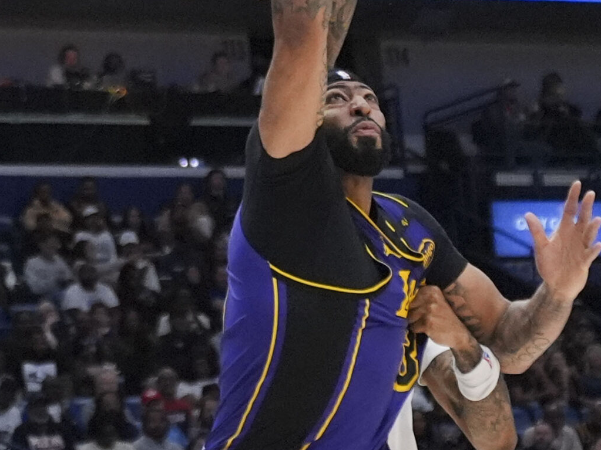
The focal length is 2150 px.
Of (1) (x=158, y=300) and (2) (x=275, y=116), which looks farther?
(1) (x=158, y=300)

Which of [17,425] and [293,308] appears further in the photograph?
[17,425]

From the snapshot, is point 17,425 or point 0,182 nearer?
point 17,425

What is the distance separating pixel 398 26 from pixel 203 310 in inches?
261

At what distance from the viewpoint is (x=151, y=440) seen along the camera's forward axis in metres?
13.0

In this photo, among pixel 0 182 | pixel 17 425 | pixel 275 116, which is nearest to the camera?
pixel 275 116

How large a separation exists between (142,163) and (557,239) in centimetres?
1386

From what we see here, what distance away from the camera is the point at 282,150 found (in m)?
4.31

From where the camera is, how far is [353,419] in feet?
14.8

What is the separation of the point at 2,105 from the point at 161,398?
4919 mm

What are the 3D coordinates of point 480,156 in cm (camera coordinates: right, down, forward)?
(163, -62, 1938)

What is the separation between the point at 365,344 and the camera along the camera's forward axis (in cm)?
452

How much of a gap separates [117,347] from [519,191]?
19.5ft

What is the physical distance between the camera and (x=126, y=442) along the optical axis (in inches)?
510

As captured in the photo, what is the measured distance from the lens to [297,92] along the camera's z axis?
166 inches

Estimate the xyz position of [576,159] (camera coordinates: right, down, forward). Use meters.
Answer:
(2.56, -0.61, 19.80)

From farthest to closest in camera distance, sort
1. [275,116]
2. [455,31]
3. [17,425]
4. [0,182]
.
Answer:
[455,31]
[0,182]
[17,425]
[275,116]

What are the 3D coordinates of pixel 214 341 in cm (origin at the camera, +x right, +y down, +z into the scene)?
(-59, 80, 1486)

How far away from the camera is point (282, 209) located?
14.4ft

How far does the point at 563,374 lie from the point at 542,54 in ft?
27.8

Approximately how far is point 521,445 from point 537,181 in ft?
20.3

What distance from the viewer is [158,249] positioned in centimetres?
1624

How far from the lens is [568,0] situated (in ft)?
64.6
